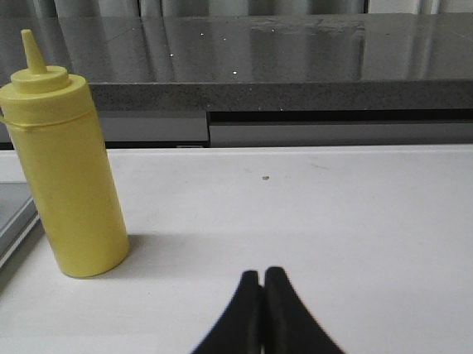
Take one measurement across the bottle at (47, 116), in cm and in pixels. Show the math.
Physical size ≈ 20.1 cm
Edges: (22, 30), (96, 275)
Size in the image = √((96 − 22)² + (275 − 30)²) = 256 px
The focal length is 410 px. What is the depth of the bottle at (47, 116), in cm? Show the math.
Distance = focal length × physical size ÷ size in the image = 410 × 20.1 ÷ 256 = 32.2 cm
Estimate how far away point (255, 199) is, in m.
0.47
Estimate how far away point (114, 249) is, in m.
0.37
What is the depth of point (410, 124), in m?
0.58
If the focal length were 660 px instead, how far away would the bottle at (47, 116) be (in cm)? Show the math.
Distance = focal length × physical size ÷ size in the image = 660 × 20.1 ÷ 256 = 51.8 cm
